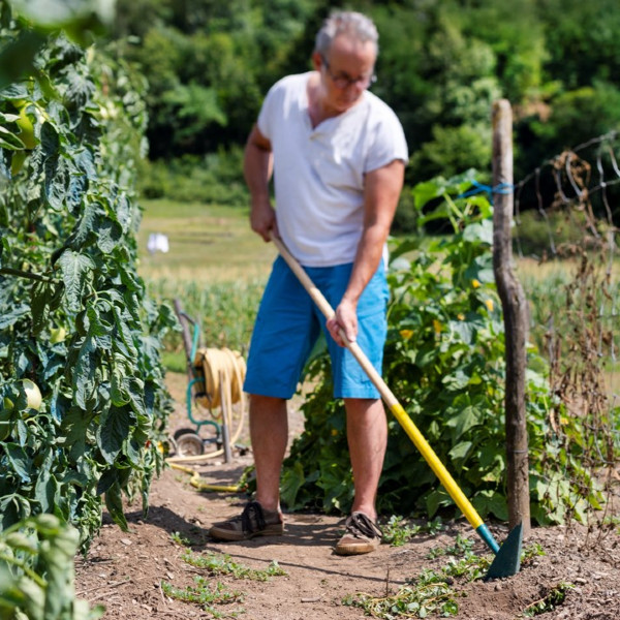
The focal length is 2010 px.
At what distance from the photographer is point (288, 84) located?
6.70 meters

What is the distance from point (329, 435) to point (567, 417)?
4.62 ft

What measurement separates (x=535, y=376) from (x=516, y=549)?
1650 mm

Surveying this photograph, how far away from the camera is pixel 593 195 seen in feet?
134

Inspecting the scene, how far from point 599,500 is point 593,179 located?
28822mm

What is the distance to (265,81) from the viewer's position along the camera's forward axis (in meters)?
69.1

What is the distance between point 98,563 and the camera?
18.2 feet

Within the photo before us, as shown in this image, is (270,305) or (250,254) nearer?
(270,305)

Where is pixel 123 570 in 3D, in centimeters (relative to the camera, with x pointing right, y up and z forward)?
(-51, -71, 546)

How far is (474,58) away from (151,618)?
53952mm

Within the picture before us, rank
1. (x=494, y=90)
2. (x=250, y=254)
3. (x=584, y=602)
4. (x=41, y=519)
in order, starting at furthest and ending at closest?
(x=494, y=90) → (x=250, y=254) → (x=584, y=602) → (x=41, y=519)

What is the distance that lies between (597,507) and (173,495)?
195 cm

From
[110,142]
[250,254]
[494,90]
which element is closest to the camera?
[110,142]

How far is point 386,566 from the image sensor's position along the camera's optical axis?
20.1 feet

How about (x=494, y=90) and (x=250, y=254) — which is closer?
(x=250, y=254)

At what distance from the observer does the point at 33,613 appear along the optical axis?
1.93 metres

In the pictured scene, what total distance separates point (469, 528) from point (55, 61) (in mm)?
2456

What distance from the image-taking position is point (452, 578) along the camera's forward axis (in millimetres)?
5692

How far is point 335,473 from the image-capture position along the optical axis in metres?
7.43

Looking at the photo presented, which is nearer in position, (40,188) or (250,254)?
(40,188)

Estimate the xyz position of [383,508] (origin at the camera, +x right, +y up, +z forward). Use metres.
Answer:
(0.27, -0.72, 7.30)

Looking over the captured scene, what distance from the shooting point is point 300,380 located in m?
7.52

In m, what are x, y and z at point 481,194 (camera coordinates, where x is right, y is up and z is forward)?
(0.63, 0.42, 7.39)
